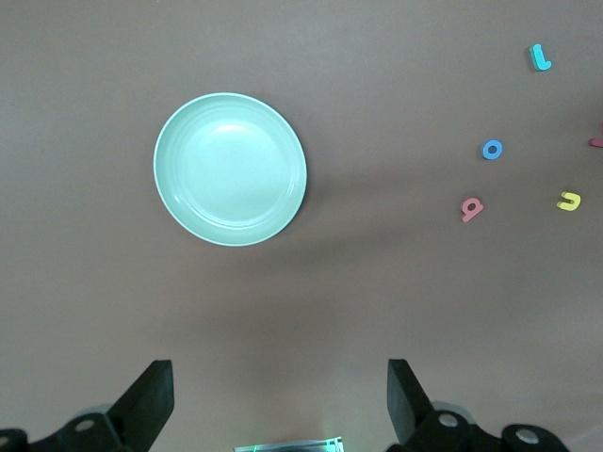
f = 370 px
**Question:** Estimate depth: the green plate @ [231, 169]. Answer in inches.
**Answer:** Around 19.1 in.

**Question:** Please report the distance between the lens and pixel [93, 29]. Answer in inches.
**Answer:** Around 17.4 in.

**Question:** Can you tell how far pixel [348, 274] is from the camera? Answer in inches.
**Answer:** Around 21.0 in.

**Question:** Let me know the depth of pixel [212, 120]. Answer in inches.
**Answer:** Around 18.2 in.

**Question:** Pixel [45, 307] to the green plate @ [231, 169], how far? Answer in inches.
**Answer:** Around 14.6 in.

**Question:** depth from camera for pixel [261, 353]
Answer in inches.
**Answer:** Around 22.7 in.

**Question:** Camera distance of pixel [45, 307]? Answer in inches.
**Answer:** Around 22.1 in.

